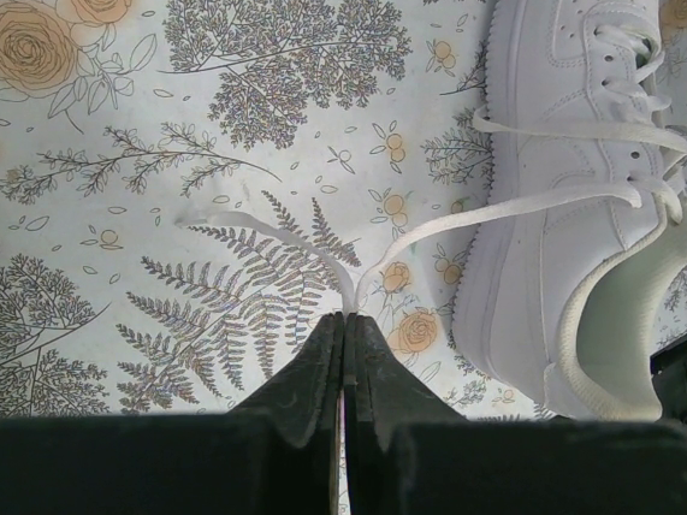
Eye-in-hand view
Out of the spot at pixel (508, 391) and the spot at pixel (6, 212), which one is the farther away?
the spot at pixel (508, 391)

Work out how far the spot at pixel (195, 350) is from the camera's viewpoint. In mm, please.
287mm

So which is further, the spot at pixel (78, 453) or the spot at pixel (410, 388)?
the spot at pixel (410, 388)

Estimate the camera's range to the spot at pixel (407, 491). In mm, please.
31mm

